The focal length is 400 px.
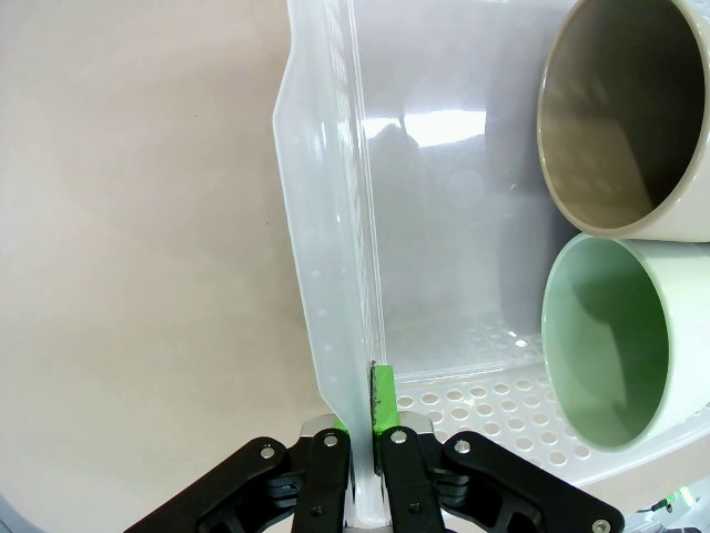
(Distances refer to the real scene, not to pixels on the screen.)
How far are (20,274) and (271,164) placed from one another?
0.530ft

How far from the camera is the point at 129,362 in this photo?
7.49 inches

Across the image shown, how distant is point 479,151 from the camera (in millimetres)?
165

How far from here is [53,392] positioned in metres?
0.201

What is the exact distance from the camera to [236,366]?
19.0 centimetres

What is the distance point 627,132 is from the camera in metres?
0.146

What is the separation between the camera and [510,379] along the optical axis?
0.193m

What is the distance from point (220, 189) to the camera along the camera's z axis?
15.7 centimetres

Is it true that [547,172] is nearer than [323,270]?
No

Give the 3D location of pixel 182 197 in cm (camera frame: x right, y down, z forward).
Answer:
(-7.3, -3.2, 15.7)

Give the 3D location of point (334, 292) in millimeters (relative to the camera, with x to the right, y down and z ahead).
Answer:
(-4, 5, 89)

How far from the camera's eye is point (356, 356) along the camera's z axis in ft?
0.320

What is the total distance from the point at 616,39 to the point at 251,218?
17.8 centimetres

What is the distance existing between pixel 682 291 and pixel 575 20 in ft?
0.384

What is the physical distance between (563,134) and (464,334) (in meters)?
0.109

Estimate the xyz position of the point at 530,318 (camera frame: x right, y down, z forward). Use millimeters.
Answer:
(93, 24, 198)

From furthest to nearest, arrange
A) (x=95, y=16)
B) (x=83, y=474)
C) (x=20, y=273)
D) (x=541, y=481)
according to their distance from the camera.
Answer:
(x=83, y=474) > (x=20, y=273) > (x=95, y=16) > (x=541, y=481)

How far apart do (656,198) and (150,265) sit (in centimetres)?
23.6

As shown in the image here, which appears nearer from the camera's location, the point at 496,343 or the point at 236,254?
the point at 236,254

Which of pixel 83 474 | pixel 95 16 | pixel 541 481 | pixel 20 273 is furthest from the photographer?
pixel 83 474

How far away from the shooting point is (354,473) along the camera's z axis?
0.318 feet

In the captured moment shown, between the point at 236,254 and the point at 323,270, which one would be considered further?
the point at 236,254
